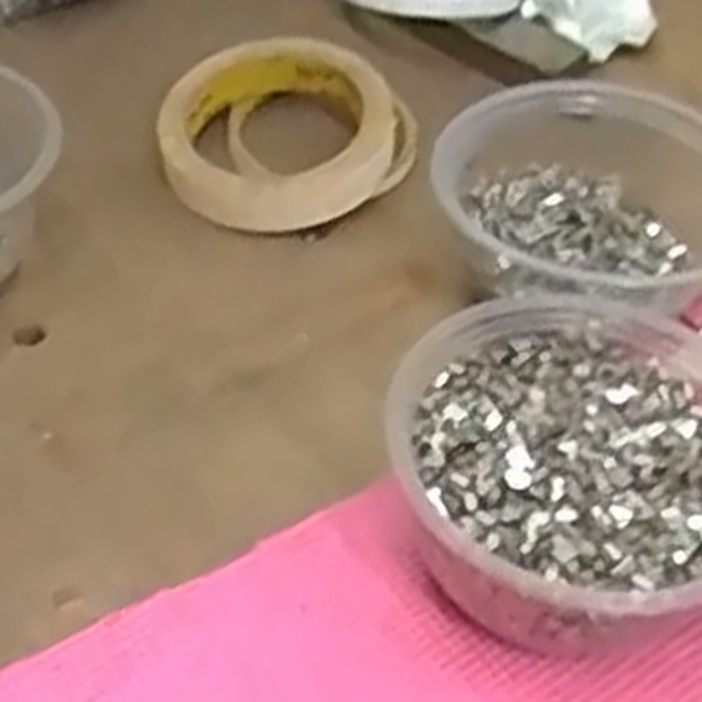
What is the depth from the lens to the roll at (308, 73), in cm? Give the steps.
Opposite edges: (154, 133), (415, 133)
Real span across the line of sight: about 11.2 cm
Span in pixels = 415 - 154 = 261 px
Focal length: about 1380 px
Distance = focal length * real span / span in pixels = 1380 * 11.2 / 261 = 59.2 cm
